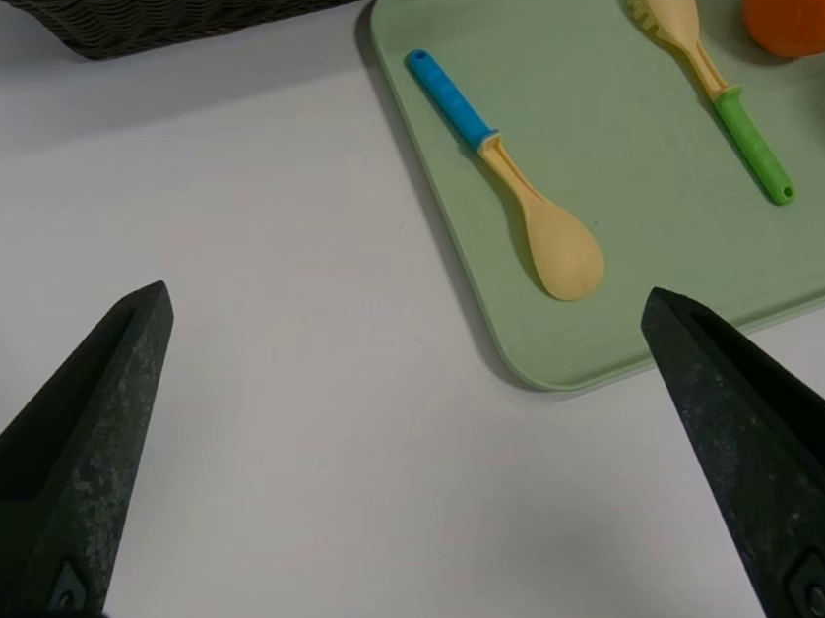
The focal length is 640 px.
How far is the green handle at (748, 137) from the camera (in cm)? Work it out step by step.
Physical size ≈ 7.8 cm
Edge pixels: (724, 92), (784, 203)
Apparent size = √((784 − 724)² + (203 − 92)²) = 126 px
Distance = focal length × physical size / apparent size = 640 × 7.8 / 126 = 39.6 cm
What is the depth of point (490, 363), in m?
0.34
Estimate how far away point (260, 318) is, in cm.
33.9
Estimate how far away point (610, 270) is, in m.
0.36
